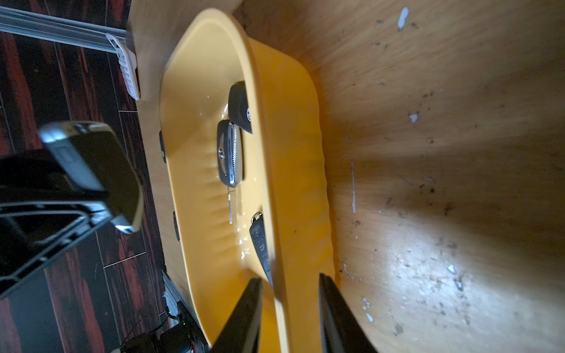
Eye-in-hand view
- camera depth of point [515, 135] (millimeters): 75
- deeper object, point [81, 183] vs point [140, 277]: point [140, 277]
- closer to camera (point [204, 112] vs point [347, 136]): point [347, 136]
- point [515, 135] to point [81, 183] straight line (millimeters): 217
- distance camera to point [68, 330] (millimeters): 597
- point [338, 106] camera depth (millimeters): 126
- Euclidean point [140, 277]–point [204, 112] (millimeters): 749
